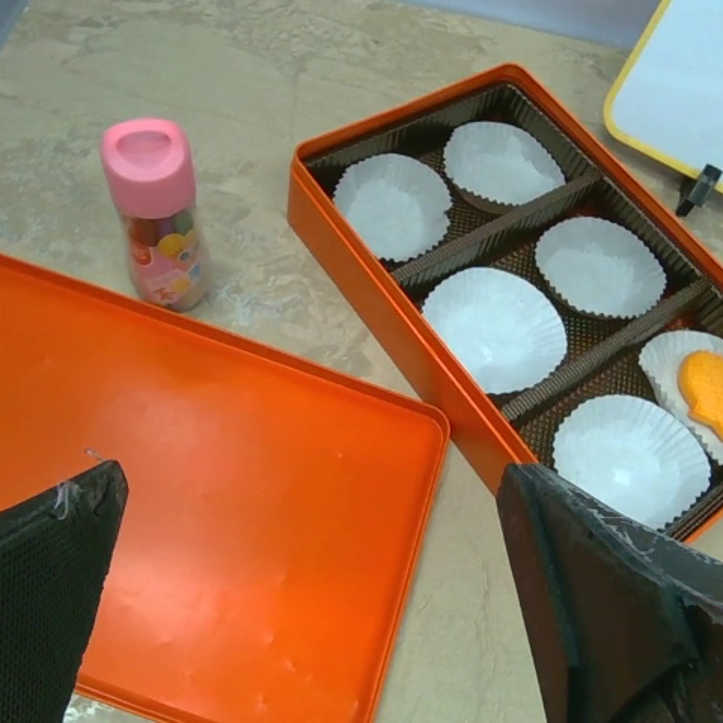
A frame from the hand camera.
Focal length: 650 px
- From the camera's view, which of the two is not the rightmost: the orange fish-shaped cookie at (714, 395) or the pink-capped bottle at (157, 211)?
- the pink-capped bottle
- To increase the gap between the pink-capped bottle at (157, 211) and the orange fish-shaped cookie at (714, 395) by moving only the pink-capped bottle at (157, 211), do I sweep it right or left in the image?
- left
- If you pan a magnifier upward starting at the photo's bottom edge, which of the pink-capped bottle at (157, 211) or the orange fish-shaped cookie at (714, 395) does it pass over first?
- the orange fish-shaped cookie
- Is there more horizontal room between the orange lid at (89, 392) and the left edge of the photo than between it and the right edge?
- no
